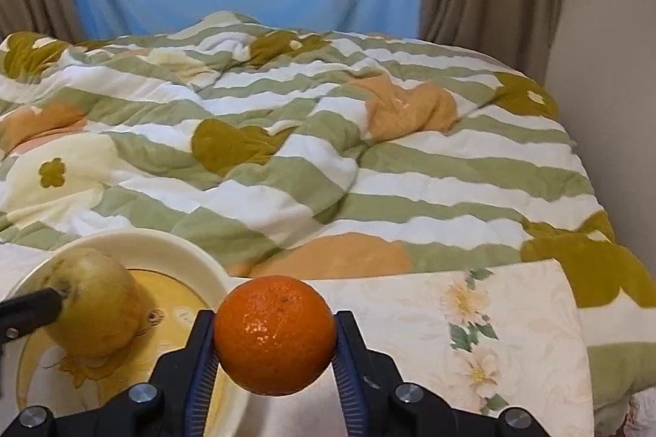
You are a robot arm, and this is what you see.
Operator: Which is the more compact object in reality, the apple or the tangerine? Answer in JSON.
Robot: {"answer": "tangerine"}
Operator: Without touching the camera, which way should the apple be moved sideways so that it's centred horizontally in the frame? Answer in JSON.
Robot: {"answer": "right"}
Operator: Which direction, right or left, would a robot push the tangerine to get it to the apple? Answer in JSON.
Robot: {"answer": "left"}
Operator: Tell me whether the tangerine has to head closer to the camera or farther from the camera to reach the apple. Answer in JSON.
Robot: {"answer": "farther"}
